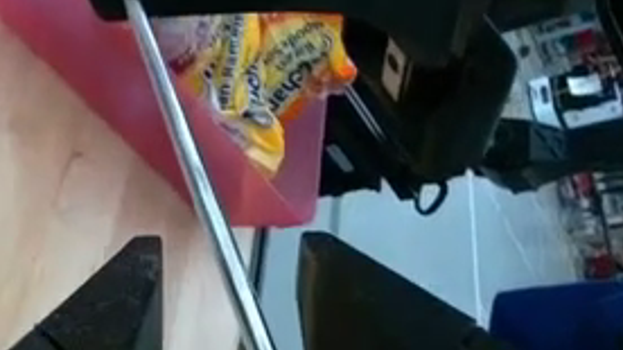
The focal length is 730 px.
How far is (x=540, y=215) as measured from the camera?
5197 mm

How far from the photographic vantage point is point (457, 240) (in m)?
3.970

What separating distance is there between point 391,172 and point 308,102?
313mm

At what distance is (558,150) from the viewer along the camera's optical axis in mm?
818

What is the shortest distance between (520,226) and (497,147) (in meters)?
4.131

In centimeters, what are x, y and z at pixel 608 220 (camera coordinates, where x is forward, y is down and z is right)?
(464.5, 25.0, 166.5)

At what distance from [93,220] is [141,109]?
0.222ft

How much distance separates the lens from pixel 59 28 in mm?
358

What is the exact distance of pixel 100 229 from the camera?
1.305ft

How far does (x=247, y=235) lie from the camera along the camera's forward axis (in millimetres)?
540

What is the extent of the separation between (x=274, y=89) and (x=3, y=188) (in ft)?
0.671

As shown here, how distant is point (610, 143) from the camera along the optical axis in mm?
804

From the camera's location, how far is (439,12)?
0.161 m

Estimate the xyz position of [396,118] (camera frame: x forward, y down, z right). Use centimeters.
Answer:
(22.6, -1.7, 2.4)

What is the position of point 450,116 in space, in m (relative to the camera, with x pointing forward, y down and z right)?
(0.206, -0.016, 0.036)

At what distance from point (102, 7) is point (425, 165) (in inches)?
4.42

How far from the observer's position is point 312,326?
0.326ft

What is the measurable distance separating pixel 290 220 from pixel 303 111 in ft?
0.298
